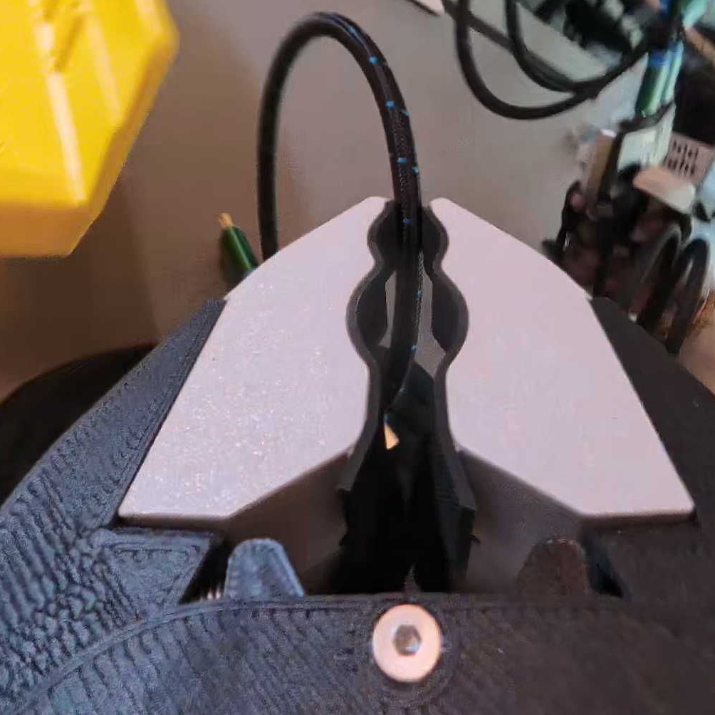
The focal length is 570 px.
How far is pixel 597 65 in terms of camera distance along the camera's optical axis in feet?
3.02

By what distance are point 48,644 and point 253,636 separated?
2.0 cm

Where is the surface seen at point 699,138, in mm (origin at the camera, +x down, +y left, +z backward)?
(-161, -250, -372)

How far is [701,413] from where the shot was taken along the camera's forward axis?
7.4 cm

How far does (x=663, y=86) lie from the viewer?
27.6cm

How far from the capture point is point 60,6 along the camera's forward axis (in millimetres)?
176

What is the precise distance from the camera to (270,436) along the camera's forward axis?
0.08 meters

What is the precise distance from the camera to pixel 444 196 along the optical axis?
0.39 metres

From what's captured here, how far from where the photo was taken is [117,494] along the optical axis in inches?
2.87

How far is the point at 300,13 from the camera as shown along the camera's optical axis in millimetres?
386

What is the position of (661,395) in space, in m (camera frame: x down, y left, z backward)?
(0.004, -0.041, -0.076)

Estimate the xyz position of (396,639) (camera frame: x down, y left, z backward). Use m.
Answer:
(0.024, -0.004, -0.057)

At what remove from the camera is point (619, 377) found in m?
0.08
